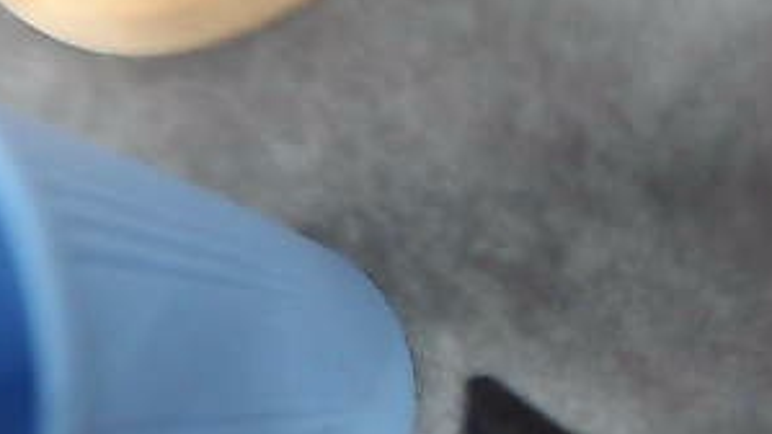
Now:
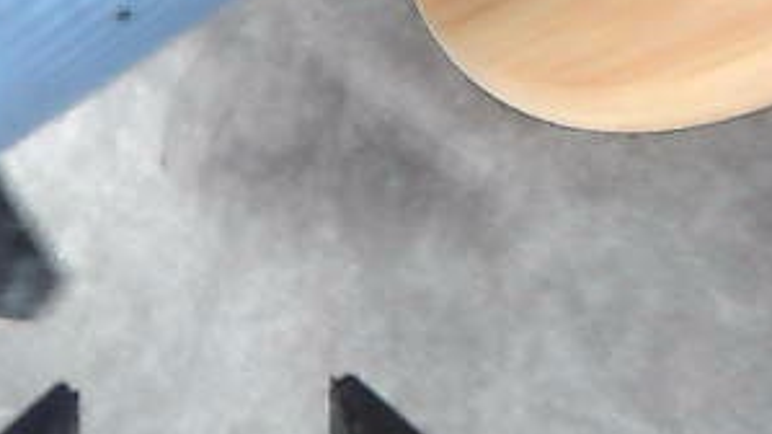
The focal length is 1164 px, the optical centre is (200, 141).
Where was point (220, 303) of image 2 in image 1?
out of view
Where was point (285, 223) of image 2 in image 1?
out of view
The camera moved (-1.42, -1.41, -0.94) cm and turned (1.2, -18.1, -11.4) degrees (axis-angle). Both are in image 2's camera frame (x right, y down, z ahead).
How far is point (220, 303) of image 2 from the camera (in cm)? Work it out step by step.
Match in image 1: out of view, so can't triangulate
Depth ≈ 32.0 cm
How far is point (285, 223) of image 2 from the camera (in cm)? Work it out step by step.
Match in image 1: out of view, so can't triangulate
Depth ≈ 30.9 cm
